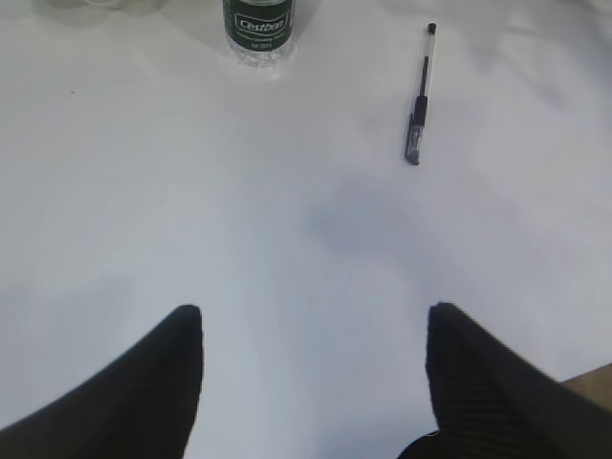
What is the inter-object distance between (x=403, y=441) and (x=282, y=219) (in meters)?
0.186

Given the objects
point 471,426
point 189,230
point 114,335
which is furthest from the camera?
point 189,230

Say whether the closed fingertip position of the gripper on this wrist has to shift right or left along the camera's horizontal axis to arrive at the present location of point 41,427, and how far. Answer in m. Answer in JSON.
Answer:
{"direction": "left", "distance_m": 0.041}

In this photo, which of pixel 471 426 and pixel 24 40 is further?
pixel 24 40

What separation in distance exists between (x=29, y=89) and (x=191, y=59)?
0.137 meters

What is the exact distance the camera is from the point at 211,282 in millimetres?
361

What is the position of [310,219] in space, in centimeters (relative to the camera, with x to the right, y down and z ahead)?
(0.3, 0.5, 38.5)

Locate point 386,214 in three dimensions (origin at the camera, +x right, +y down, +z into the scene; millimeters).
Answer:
(67, 1, 393)

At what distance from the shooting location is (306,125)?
413 mm

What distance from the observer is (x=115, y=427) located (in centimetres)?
7.2

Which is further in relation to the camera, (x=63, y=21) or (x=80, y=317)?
(x=63, y=21)

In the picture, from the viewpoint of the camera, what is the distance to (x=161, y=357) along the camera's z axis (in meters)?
0.092

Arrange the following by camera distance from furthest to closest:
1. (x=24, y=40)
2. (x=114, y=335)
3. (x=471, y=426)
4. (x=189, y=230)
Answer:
1. (x=24, y=40)
2. (x=189, y=230)
3. (x=114, y=335)
4. (x=471, y=426)

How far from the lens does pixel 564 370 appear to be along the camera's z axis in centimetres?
36.6

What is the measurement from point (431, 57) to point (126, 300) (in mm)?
343

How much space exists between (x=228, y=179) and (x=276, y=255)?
7.6 centimetres

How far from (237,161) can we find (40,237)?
16.1cm

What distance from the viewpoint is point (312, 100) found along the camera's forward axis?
42.1cm

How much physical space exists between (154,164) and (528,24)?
384 mm

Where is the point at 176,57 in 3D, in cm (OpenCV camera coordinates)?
(-11.6, -13.9, 42.2)

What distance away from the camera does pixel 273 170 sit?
0.396 m

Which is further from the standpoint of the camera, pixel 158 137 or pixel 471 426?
pixel 158 137

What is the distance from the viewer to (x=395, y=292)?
373 mm

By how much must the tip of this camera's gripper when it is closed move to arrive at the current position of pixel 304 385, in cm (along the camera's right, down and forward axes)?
(-0.3, 9.4, 22.4)

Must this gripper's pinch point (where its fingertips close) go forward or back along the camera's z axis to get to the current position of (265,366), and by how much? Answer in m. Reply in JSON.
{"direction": "forward", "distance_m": 0.225}

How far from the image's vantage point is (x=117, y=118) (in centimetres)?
39.8

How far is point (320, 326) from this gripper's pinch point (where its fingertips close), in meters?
0.245
